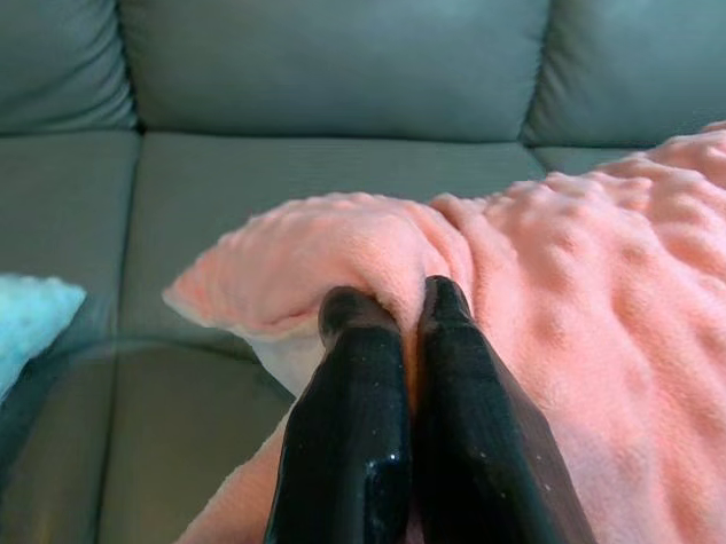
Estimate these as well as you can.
**Question:** please estimate depth for the point at (122, 362)
In centimeters, please. No need to be exact.
**Answer:** roughly 38 cm

**Question:** i need the depth for the point at (525, 236)
In centimeters, please. No need to be exact.
**Answer:** roughly 15 cm

**Question:** Farther one, the point at (411, 171) or the point at (602, 192)?
**Answer:** the point at (411, 171)

**Question:** Give the depth of the point at (186, 376) relative to the camera. In centimeters, please. No need to be exact.
**Answer:** roughly 38 cm

**Question:** the point at (106, 502) further than 13 cm from cam
**Answer:** yes

**Question:** At what distance from the camera does the point at (546, 296) appear (centimeters)? No need to be exact.
**Answer:** roughly 12 cm

